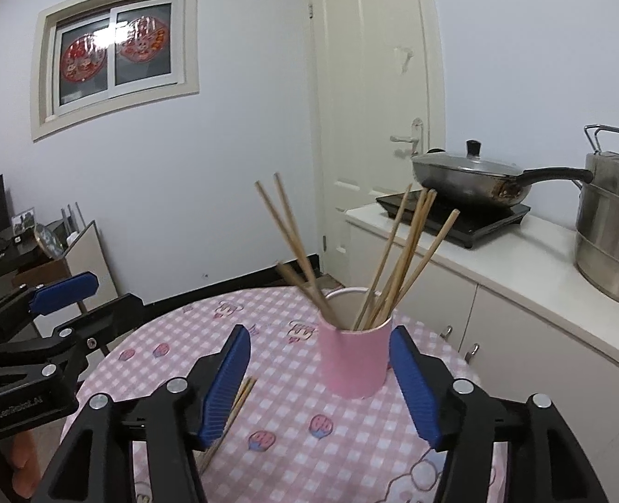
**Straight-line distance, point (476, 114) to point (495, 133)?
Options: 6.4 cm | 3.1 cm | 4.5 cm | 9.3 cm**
9.3 cm

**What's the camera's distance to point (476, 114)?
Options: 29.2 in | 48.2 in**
29.2 in

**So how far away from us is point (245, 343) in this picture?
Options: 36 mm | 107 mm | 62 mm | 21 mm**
107 mm

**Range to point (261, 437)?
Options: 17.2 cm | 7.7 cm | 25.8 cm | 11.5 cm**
25.8 cm

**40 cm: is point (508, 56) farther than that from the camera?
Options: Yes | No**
Yes

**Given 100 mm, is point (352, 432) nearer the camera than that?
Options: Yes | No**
No

